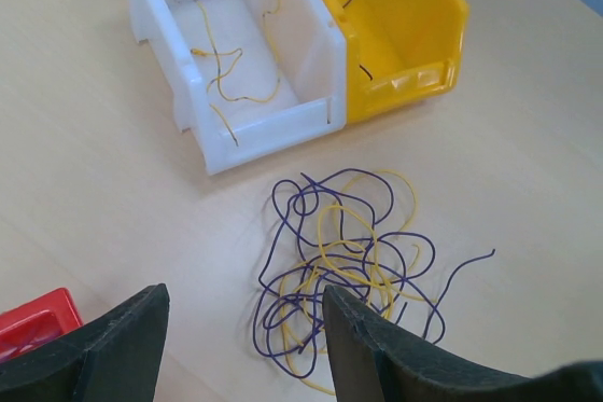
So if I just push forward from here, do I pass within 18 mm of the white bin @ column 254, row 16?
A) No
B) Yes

A

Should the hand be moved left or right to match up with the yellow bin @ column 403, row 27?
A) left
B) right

B

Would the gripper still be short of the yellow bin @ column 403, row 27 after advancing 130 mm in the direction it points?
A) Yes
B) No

A

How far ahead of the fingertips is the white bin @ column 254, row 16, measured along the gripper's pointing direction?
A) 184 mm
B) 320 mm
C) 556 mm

B

